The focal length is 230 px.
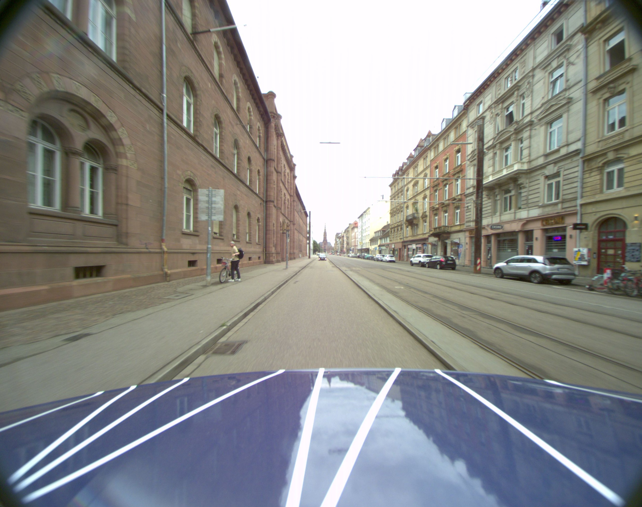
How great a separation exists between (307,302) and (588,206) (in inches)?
739

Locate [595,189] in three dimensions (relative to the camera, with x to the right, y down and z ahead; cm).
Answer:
(1662, -403, 1374)

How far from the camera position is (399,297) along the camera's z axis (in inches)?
318

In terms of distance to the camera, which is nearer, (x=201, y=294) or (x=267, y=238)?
(x=201, y=294)

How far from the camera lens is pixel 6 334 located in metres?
3.91

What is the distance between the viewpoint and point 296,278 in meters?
14.7

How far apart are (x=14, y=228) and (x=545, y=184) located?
26812 mm

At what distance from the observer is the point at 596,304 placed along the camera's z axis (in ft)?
24.7

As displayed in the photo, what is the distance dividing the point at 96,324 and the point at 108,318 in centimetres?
48

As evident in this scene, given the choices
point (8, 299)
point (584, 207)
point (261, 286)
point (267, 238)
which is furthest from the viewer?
point (267, 238)

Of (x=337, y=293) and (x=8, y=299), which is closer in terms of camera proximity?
(x=8, y=299)

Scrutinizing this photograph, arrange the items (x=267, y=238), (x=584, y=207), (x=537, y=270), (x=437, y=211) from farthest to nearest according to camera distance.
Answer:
(x=437, y=211)
(x=267, y=238)
(x=584, y=207)
(x=537, y=270)

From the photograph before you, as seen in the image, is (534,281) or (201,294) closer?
(201,294)

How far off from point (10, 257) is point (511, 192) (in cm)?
2807

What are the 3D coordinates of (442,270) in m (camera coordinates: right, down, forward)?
(11.48, 1.41, 21.51)

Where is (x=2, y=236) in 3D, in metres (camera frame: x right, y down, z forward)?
(-6.88, -0.43, 4.85)

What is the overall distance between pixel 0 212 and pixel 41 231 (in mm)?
961

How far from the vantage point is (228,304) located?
22.4 feet

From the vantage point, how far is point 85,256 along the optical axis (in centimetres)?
641

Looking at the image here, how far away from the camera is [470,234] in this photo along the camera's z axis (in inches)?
988

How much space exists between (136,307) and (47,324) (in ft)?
5.19

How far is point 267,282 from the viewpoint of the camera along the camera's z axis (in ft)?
37.6

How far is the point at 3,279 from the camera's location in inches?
189
